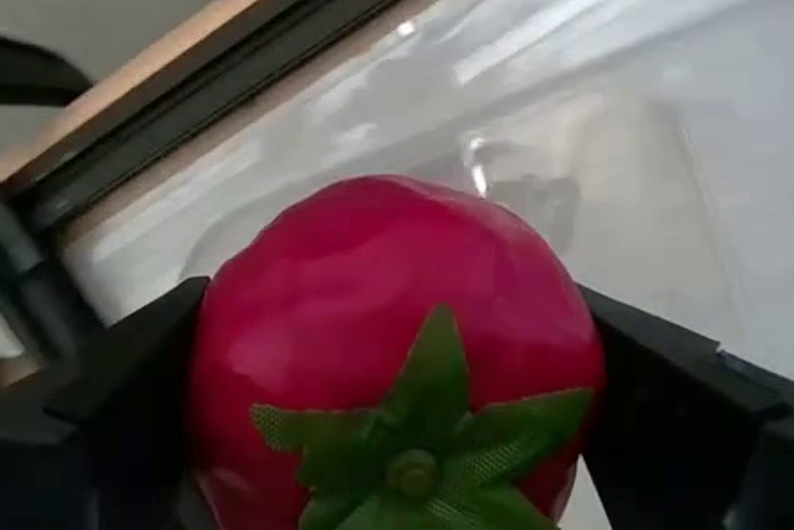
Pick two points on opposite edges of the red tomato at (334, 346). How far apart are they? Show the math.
Real size ~ 5.5 cm
Endpoints: (190, 412), (549, 250)
Size in the image = sqrt((549 - 190)**2 + (412 - 250)**2) = 394 px
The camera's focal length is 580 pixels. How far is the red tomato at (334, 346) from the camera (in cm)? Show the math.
Depth = focal length * real size / size in the image = 580 * 5.5 / 394 = 8.1 cm
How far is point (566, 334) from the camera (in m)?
0.07
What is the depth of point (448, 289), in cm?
7.1
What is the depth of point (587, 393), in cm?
7.4
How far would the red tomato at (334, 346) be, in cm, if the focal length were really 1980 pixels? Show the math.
Depth = focal length * real size / size in the image = 1980 * 5.5 / 394 = 27.6 cm
